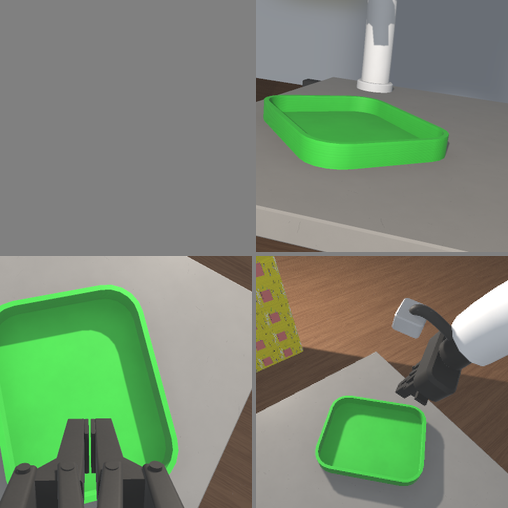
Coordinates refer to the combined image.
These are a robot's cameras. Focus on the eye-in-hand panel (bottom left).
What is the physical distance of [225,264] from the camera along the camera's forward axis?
1.389m

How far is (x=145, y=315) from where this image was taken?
1.366ft

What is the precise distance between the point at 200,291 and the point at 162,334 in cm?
9.0

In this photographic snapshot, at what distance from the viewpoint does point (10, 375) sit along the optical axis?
36.7cm

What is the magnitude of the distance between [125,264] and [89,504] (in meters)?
0.333

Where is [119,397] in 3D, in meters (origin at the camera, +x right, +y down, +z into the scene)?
(-0.009, 0.021, 0.387)

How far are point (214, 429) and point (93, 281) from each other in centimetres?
26.5

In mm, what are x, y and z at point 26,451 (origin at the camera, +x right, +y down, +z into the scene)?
(-125, 88, 355)

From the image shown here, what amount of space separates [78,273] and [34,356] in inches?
5.43

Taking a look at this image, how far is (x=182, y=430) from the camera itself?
0.397 meters

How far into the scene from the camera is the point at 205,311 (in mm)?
433

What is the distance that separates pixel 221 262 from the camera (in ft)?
4.555

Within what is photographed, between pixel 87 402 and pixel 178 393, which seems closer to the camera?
pixel 87 402

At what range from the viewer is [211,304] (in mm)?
437

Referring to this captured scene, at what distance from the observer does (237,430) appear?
4.140 ft
